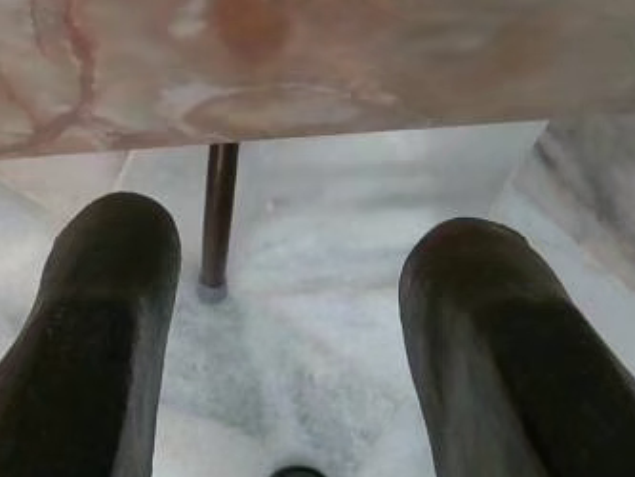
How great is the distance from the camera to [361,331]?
2.232ft

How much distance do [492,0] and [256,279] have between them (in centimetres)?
39.4

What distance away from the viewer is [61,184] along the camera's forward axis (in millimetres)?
679

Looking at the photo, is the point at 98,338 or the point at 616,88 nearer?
the point at 98,338

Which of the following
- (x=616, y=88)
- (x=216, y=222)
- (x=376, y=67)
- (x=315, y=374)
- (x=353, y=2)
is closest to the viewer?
(x=353, y=2)

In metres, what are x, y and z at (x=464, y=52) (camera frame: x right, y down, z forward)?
(0.070, -0.091, 0.381)

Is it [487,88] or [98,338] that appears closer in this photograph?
[98,338]

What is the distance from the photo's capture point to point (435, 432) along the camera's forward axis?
9.9 cm

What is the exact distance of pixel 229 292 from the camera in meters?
0.68

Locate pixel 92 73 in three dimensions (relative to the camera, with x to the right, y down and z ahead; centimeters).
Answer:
(-10.8, -7.9, 35.5)

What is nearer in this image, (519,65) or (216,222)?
(519,65)

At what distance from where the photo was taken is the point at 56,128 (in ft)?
1.35

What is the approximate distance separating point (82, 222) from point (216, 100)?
0.32 meters

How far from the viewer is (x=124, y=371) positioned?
67 mm

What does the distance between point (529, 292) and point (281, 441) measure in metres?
0.60

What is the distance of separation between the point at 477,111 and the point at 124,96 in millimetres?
206

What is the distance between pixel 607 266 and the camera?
2.359 ft

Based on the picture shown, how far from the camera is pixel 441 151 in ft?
2.36

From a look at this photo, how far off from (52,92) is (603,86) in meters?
0.30

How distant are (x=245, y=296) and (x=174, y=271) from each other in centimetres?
57.7

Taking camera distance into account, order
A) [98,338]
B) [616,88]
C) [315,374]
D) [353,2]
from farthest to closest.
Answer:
[315,374], [616,88], [353,2], [98,338]

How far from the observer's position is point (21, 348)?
7.1 cm

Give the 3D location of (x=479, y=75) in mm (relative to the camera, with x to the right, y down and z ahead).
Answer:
(83, -86, 411)
